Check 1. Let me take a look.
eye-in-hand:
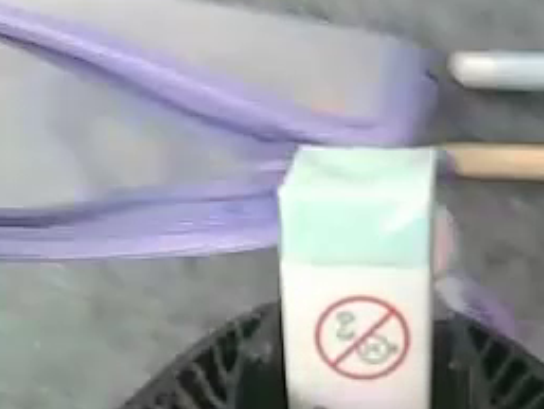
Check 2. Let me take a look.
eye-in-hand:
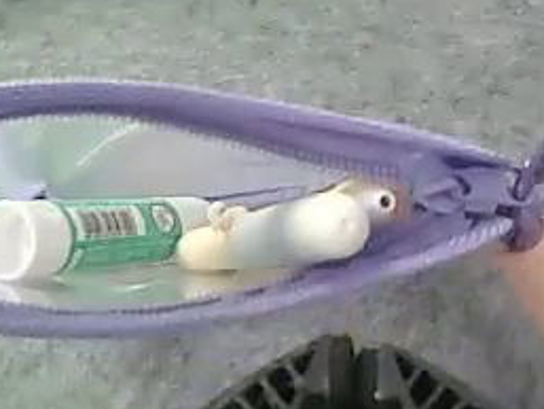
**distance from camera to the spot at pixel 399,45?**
Estimated at 419 millimetres.

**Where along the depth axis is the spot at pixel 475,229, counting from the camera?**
Around 185 millimetres.

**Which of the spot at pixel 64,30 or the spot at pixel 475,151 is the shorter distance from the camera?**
The spot at pixel 475,151 is nearer.

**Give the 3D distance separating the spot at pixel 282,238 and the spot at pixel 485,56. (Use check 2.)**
Close to 252 millimetres.

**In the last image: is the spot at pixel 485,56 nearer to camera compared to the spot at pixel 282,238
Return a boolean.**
False

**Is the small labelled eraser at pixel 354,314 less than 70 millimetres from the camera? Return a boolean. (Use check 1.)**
False

